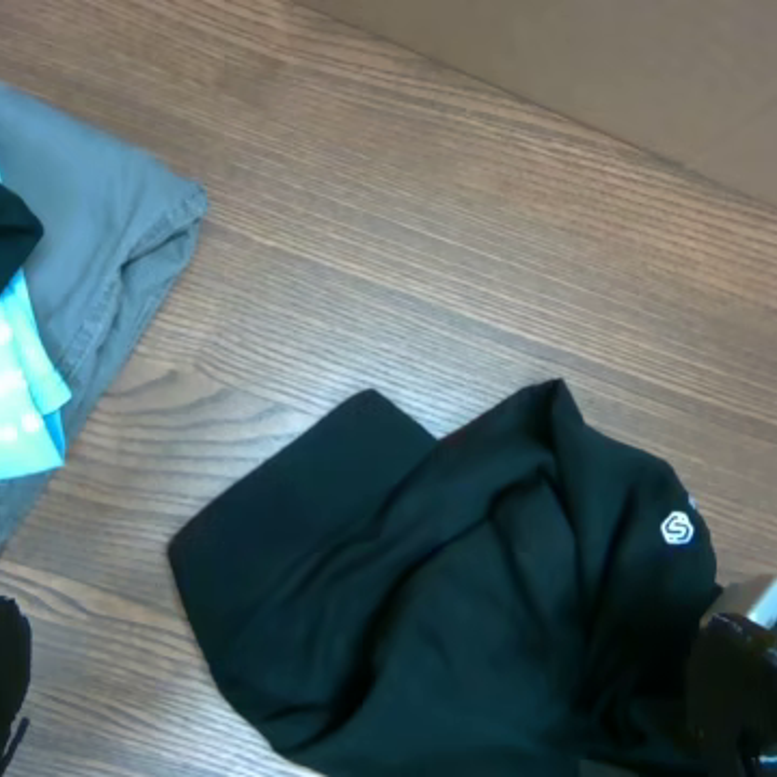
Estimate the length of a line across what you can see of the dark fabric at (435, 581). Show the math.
Actual span ≈ 29.4 cm
Edges: (180, 588), (713, 574)
Span in pixels = √((713 - 180)² + (588 - 574)²) = 533 px
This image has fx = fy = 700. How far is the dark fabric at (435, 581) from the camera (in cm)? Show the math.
Depth = focal length × actual span / span in pixels = 700 × 29.4 / 533 = 38.6 cm
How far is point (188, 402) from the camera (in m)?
0.39
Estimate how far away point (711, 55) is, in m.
0.39
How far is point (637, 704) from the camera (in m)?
0.38
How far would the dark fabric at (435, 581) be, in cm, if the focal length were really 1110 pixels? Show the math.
Depth = focal length × actual span / span in pixels = 1110 × 29.4 / 533 = 61.2 cm
